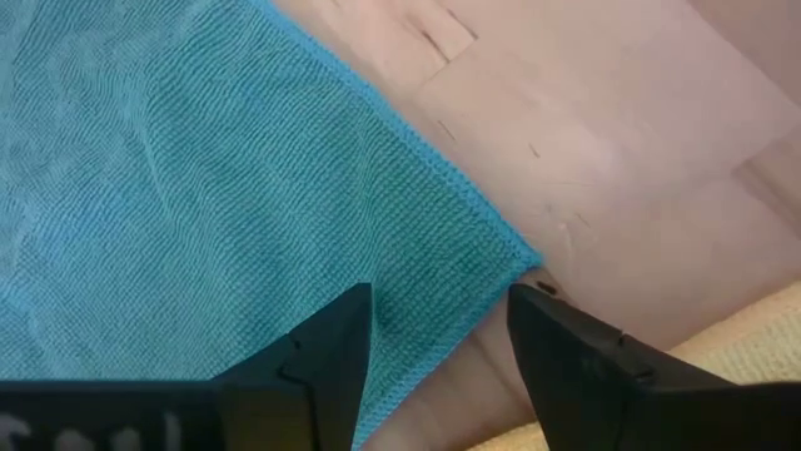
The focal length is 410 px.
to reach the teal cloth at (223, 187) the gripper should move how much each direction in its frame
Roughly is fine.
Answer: 7 cm to the left, 2 cm up and 3 cm forward
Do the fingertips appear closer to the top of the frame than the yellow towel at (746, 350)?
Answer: yes
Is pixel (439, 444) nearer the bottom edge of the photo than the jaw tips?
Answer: yes
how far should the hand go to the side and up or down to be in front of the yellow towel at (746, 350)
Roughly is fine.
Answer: 7 cm to the right and 0 cm down
